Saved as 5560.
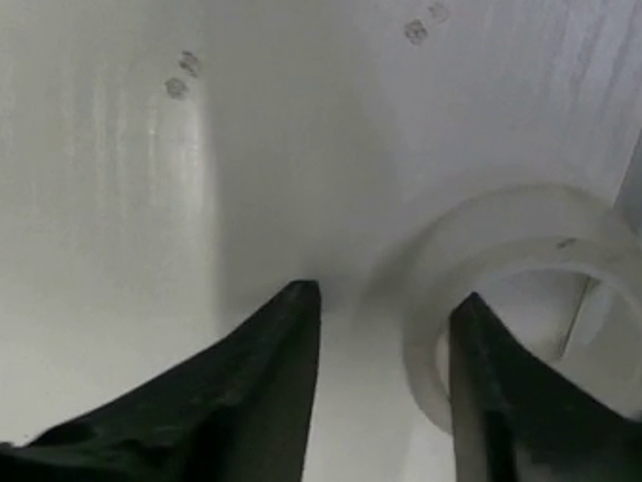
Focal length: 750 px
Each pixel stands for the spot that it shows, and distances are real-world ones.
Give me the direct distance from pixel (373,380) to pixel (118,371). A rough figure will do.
5 cm.
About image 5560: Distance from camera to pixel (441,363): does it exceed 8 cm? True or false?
True.
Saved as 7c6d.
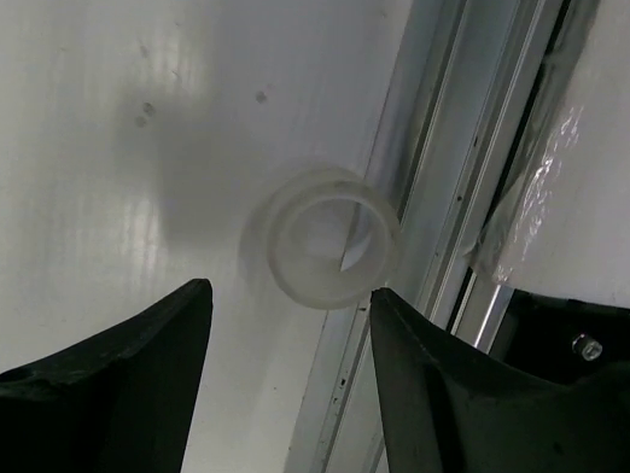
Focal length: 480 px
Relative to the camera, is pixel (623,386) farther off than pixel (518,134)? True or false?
False.
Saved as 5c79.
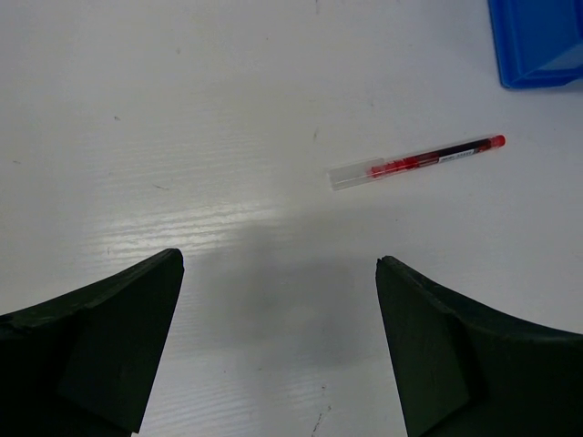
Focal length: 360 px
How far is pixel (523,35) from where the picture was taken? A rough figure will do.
26 cm.
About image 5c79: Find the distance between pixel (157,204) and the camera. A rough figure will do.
25 cm.
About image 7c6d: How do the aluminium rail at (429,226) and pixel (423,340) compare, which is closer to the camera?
Pixel (423,340).
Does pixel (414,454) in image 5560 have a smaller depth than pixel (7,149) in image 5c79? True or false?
True.
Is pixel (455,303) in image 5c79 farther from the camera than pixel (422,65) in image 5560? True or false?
False.
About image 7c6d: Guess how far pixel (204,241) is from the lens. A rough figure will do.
18 cm.
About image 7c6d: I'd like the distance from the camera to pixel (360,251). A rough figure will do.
19 cm.
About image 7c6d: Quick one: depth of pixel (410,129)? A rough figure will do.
18 cm.
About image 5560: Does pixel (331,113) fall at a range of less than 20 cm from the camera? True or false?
True.
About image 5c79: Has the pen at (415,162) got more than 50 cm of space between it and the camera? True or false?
False.
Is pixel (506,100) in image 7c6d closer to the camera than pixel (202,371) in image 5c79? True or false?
True.
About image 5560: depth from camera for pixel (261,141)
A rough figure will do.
14 cm.
